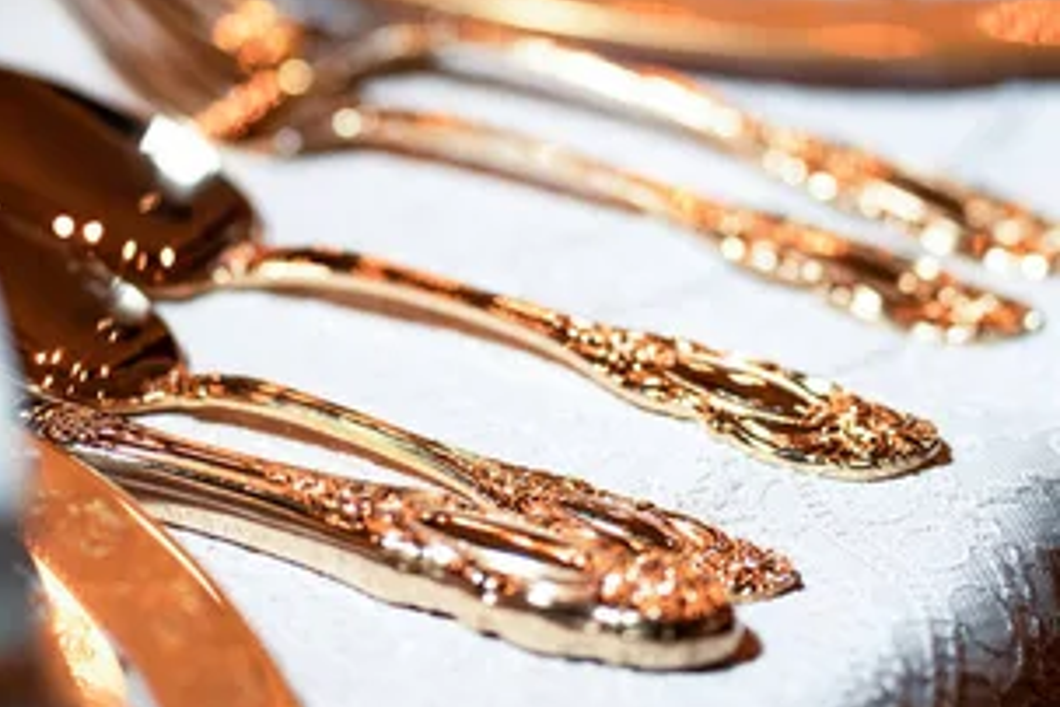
| the gold fork at 358,124 depth | 593 mm. |
| the gold-handled cutlery at 222,246 observed depth | 552 mm. |
| range the gold fork at 358,124 to the ornate cutlery handle at 708,218 | 66 mm. |
| distance from camera to the ornate cutlery handle at 708,218 | 563 mm. |
